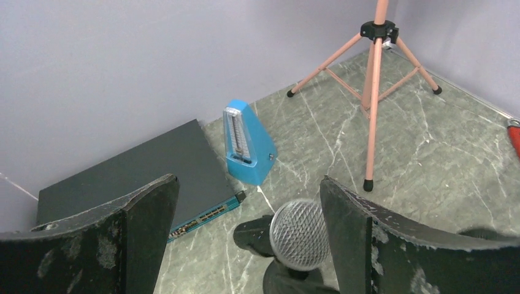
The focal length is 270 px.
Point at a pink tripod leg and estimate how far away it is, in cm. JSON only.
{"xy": [354, 40], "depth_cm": 55.5}
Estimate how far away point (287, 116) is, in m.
0.755
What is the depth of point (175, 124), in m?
0.755
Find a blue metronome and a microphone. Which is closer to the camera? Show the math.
Blue metronome: at (251, 153), depth: about 58.0 cm
Microphone: at (286, 236), depth: about 19.6 cm
Comparison: 19.6 < 58.0
Closer to the camera: microphone
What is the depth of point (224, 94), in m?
0.765
